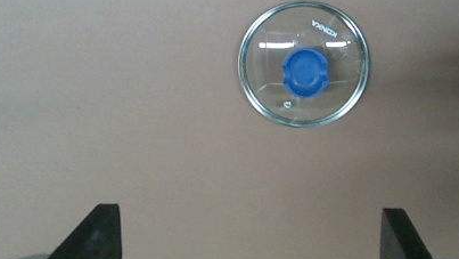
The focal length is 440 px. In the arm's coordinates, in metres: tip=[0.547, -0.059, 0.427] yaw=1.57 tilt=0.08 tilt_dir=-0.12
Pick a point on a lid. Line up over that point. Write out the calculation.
Lid: at (304, 55)
Spot straight below the gripper: (274, 58)
Offset right in the picture ≈ 0.038 m
Offset up in the picture ≈ 0.012 m
Picture right, in the arm's axes = (cos(yaw), sin(yaw)) = (cos(1.57), sin(1.57)) = (0.001, 1.000)
Picture up, in the arm's axes = (-sin(yaw), cos(yaw)) = (-1.000, 0.001)
Move = offset right × picture right + offset up × picture up = 0.038 × (0.001, 1.000) + 0.012 × (-1.000, 0.001) = (-0.012, 0.038) m
Goal = tip + move = (0.547, -0.059) + (-0.012, 0.038) = (0.535, -0.021) m
Distance to move = √((-0.012)² + 0.038²) = 0.040 m
Lined up before moving (within 0.02 m)? 0.040 ≥ 0.02, so no
